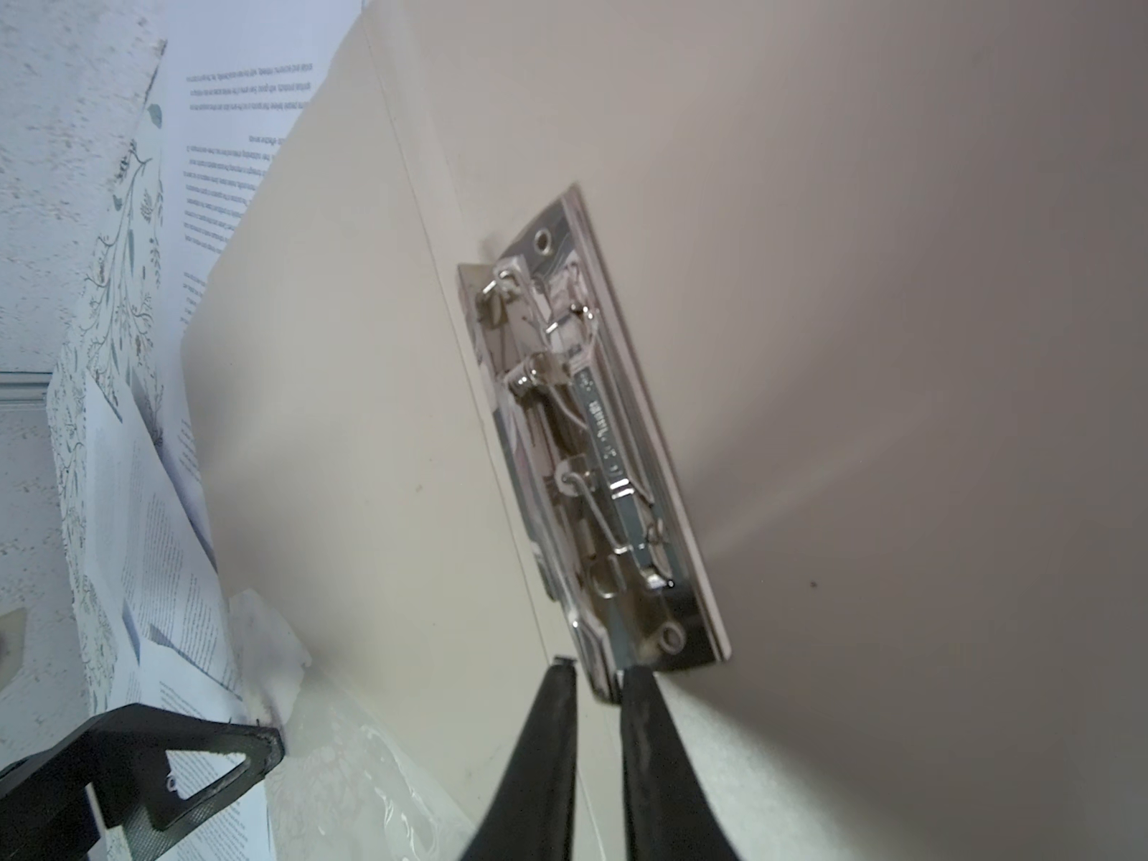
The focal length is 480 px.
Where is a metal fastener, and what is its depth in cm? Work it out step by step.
Pixel: (587, 447)
Endpoints: (511, 243), (658, 672)
Apparent span = sqrt((658 - 511)^2 + (672 - 243)^2) = 453 px
Real span: about 9.9 cm
Depth = focal length * real span / apparent span = 480 * 9.9 / 453 = 10.5 cm
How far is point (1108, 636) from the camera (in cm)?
6.5
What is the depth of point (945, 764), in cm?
7.7
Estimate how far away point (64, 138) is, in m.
0.365
